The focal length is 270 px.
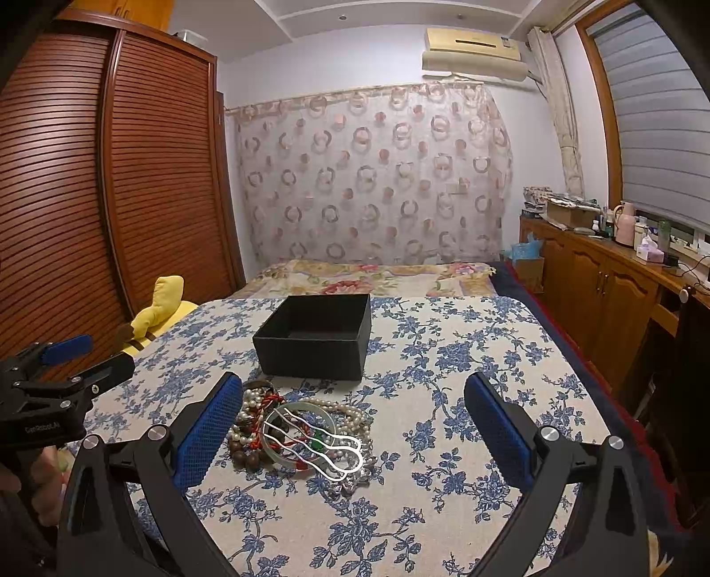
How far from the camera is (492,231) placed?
2.014m

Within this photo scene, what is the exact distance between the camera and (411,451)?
212mm

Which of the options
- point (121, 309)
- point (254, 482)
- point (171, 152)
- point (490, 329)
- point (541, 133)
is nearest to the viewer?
point (254, 482)

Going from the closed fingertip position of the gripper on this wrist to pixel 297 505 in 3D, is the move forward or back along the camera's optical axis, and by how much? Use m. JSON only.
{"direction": "forward", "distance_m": 0.040}

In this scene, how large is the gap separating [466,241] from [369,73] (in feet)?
5.427

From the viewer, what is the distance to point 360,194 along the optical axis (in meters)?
2.107

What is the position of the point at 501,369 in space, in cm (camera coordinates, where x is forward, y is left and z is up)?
(29.2, -18.1, -8.6)

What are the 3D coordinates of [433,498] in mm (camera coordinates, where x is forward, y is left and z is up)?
(166, -63, -155)

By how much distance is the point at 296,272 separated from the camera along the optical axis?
1.515 meters

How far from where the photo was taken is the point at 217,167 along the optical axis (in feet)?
4.016

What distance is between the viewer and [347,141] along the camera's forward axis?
194.3cm

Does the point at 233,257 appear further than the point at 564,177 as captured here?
No

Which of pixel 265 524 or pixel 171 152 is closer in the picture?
pixel 265 524

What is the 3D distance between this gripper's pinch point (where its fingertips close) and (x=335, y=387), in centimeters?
18.7

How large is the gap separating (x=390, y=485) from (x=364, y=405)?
9.9 cm

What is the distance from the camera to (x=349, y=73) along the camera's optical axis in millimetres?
1696

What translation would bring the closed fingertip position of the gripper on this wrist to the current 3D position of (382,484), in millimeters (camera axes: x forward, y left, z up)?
(55, -23, -114)

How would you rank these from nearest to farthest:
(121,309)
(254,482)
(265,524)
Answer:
(265,524) → (254,482) → (121,309)

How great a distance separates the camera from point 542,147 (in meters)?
1.648

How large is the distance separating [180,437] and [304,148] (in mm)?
2352

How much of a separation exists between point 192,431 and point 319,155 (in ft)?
7.572

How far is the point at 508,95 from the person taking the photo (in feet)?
5.041

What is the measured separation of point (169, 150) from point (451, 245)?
2.083m

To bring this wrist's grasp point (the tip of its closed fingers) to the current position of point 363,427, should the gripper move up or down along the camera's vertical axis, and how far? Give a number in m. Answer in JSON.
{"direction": "down", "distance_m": 0.085}

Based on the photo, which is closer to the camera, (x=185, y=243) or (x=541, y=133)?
(x=185, y=243)

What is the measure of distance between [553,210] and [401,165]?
1.212 m

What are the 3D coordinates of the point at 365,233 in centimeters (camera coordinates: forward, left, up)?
(223.1, -10.2, 54.8)
